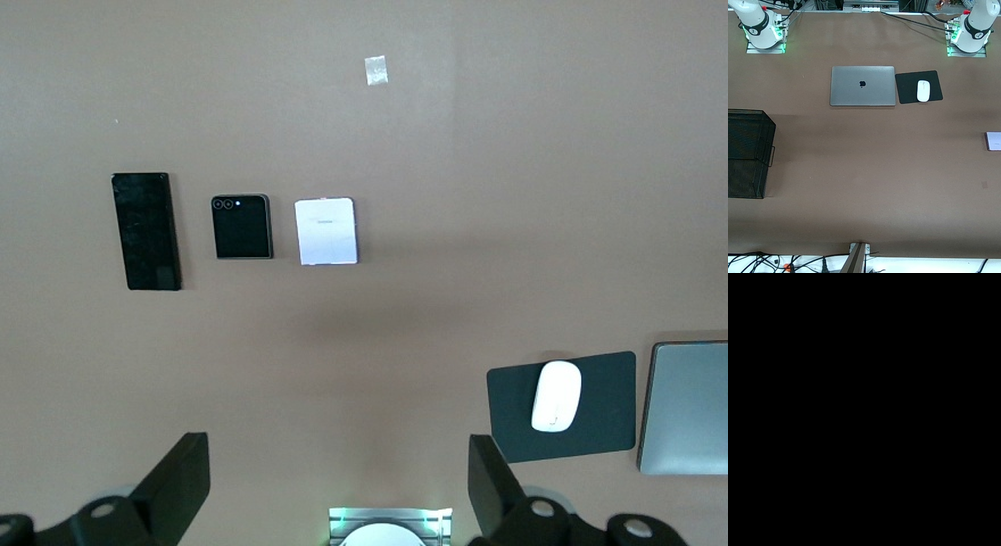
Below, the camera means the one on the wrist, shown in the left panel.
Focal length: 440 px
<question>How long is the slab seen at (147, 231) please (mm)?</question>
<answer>157</answer>
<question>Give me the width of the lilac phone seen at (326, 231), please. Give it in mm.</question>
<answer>77</answer>
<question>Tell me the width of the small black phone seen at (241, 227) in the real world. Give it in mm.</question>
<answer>76</answer>
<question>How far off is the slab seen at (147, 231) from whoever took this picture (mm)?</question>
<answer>578</answer>
